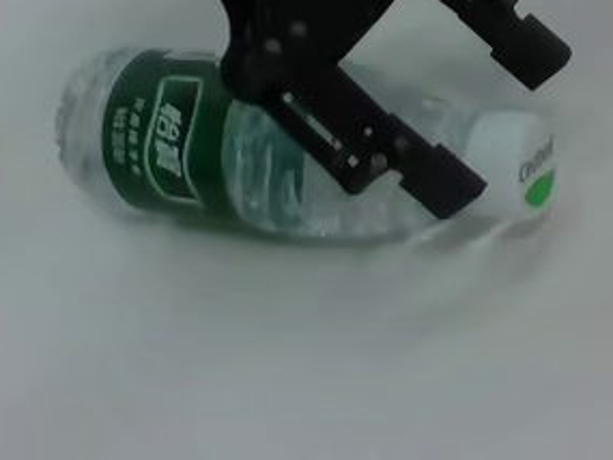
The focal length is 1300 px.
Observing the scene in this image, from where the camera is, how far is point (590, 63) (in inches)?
18.06

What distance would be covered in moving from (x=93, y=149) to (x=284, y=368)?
9.7 cm

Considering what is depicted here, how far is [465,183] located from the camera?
0.35m

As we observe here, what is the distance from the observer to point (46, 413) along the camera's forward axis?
425 millimetres

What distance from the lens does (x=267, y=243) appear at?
448 mm

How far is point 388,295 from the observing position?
409 mm

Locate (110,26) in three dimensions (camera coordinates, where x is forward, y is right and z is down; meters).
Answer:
(0.604, -0.092, -0.095)

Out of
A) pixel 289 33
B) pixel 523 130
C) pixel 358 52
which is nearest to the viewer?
pixel 289 33

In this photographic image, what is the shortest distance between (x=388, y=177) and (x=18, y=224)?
7.08 inches

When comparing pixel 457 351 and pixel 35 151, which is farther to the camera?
pixel 35 151

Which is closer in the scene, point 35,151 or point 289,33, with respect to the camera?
point 289,33

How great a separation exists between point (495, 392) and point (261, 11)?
0.12 meters

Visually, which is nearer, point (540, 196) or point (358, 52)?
point (540, 196)

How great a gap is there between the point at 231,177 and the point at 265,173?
1.1 cm

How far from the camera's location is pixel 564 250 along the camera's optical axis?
1.304 ft

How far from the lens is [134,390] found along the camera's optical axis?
1.373ft

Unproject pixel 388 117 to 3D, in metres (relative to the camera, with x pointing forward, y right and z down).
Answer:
(0.349, 0.022, -0.030)

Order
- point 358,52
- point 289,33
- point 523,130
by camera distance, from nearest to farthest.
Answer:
point 289,33 → point 523,130 → point 358,52

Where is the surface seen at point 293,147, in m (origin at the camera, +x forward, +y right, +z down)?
(0.397, -0.004, -0.025)

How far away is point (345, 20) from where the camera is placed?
34.4cm

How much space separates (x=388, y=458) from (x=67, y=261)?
16.9cm

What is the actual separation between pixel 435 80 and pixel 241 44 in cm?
14.8

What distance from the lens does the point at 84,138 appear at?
431 millimetres
